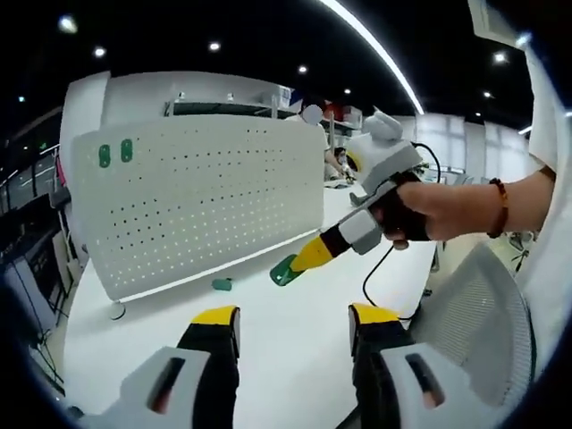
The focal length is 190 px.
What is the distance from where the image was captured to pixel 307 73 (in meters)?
3.007

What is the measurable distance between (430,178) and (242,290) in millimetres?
4007

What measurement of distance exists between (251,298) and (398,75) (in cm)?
362.4

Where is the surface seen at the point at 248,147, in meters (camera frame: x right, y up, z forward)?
(-0.104, 0.174, 0.427)

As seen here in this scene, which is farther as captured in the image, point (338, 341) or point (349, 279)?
point (349, 279)

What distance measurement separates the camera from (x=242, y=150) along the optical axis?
420 millimetres

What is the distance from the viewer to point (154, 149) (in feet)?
0.922

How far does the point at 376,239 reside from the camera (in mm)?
163

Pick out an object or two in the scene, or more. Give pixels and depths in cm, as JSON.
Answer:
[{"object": "white table", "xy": [295, 357], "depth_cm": 22.2}, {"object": "white pegboard mounting plate", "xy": [196, 197], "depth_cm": 37.2}, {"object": "hook", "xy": [284, 271], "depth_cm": 19.7}]

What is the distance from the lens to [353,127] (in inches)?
166.95

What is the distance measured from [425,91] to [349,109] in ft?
7.341

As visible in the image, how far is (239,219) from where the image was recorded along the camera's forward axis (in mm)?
461

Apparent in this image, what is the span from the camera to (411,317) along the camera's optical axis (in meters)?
0.264

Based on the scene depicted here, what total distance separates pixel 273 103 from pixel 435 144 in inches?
186.28

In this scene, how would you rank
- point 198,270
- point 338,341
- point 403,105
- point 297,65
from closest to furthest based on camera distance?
point 338,341 < point 198,270 < point 297,65 < point 403,105

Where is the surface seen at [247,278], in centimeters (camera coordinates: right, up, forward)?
(-10.3, -13.9, 41.9)

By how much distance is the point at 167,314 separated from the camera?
280 mm
